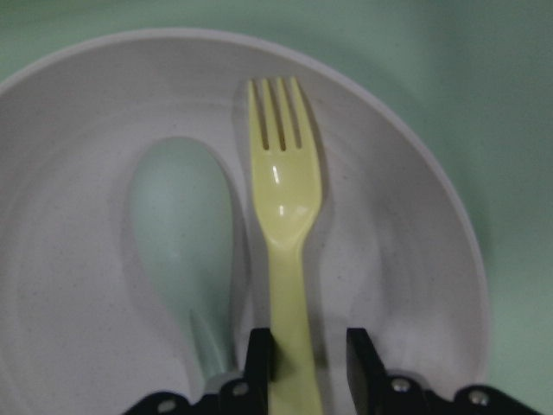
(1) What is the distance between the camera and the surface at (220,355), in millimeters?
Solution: 147
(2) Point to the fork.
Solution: (285,199)
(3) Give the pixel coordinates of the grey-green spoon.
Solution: (176,226)
